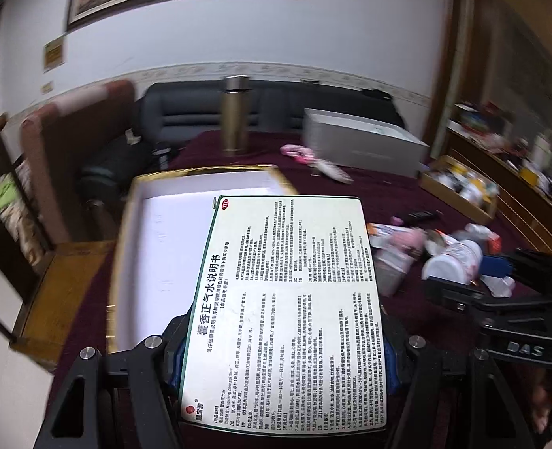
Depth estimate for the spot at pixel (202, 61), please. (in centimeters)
The depth is 134.7 cm.

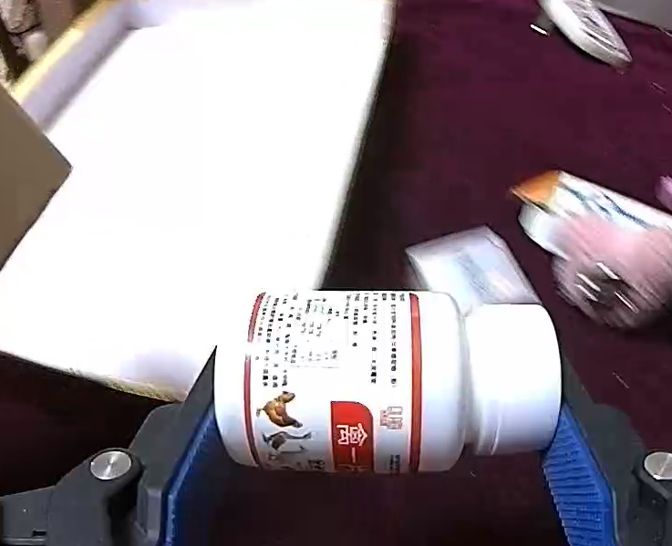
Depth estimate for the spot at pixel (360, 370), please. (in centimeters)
The depth is 9.1 cm.

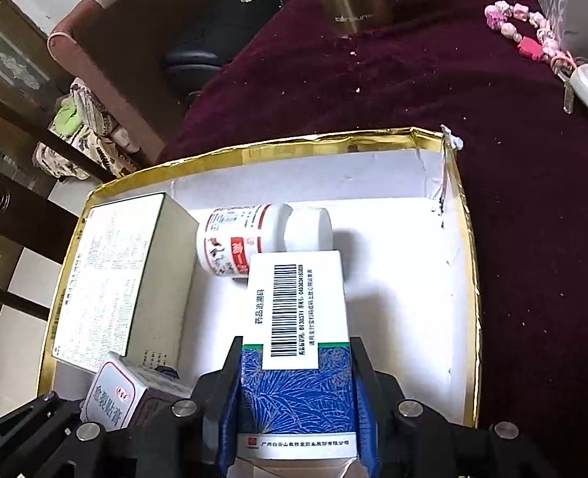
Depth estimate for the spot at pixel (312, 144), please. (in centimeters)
The depth is 15.4 cm.

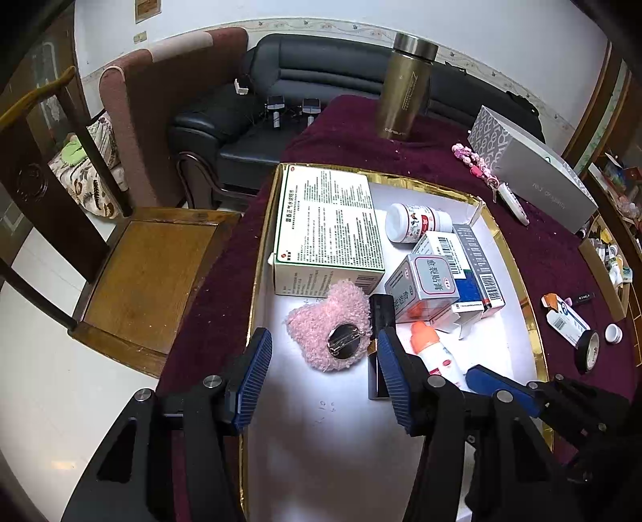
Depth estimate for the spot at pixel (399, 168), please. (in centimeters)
The depth is 30.0 cm.

